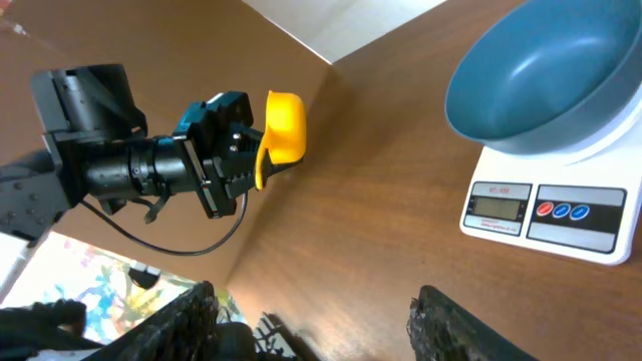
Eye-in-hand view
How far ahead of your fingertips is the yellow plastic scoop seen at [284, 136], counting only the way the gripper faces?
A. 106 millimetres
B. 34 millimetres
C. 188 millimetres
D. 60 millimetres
C.
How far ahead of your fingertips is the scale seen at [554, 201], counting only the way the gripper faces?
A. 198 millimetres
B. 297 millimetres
A.
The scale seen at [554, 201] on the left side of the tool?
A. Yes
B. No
B.
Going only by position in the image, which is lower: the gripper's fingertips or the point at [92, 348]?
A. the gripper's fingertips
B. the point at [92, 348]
B.
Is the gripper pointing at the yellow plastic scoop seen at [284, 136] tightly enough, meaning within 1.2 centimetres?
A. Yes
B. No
B.
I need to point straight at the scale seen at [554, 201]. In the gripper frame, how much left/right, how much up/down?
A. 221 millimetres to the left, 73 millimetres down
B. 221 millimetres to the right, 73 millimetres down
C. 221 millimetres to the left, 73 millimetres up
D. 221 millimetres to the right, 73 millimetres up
B.
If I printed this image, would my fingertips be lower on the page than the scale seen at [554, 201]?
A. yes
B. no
A.
